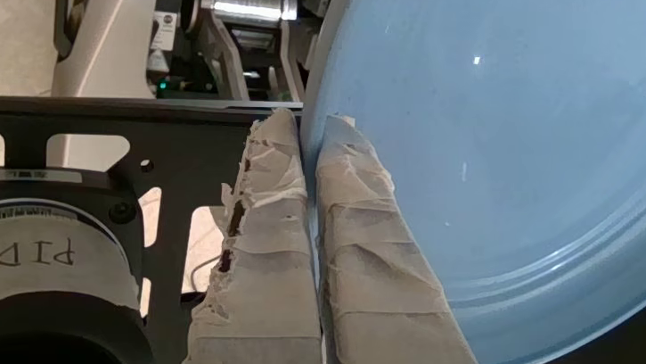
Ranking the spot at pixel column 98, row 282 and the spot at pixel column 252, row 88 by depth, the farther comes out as the spot at pixel column 252, row 88.
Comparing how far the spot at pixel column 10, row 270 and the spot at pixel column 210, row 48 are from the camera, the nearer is the spot at pixel column 10, row 270.
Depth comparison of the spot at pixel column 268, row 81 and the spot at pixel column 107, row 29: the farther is the spot at pixel column 268, row 81.
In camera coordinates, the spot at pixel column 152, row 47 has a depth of 86.4 centimetres.
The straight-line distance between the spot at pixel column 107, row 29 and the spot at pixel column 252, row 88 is 23.6 centimetres.
